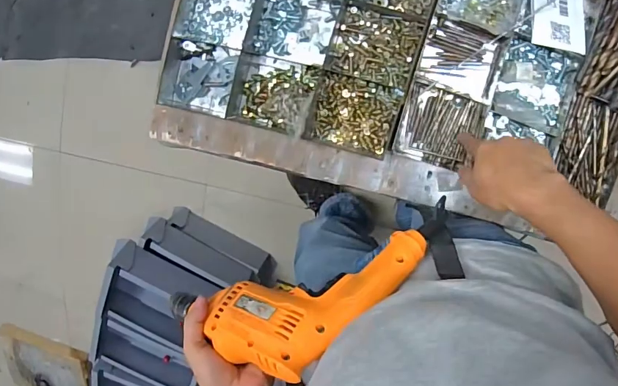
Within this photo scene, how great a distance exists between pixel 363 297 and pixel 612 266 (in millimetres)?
227

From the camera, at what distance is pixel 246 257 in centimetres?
129.2

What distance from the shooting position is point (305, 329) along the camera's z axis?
0.403 meters

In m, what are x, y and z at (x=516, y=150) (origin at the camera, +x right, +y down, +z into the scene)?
(0.213, -0.047, 0.435)

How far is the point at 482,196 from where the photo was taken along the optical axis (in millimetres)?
439

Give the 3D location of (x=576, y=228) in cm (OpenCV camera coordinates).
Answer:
(22.6, 2.7, 33.7)

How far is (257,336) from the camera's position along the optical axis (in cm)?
40.9

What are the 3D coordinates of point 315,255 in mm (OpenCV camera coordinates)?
(10, 101, 733)

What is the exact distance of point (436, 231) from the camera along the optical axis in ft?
1.557

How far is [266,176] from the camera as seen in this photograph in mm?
1285

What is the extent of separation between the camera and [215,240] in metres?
1.288

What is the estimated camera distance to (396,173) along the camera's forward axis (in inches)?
23.29

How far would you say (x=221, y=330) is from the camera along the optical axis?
437mm

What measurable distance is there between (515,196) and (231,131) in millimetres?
382
